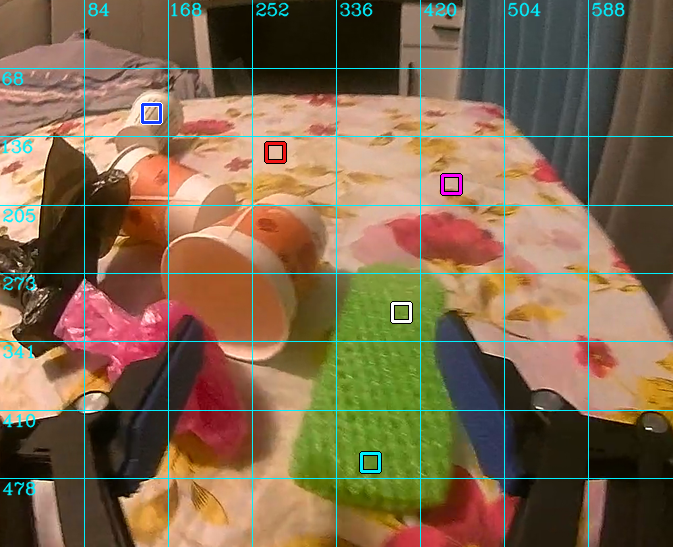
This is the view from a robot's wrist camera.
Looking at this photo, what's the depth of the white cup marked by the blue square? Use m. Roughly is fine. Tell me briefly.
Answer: It's 0.39 m away.
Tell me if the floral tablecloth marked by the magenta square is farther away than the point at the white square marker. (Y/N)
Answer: Y
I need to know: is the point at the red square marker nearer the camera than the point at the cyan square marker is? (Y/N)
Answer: N
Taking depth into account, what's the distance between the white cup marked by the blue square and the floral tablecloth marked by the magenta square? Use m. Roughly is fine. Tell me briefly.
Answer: Around 0.32 m, point to point.
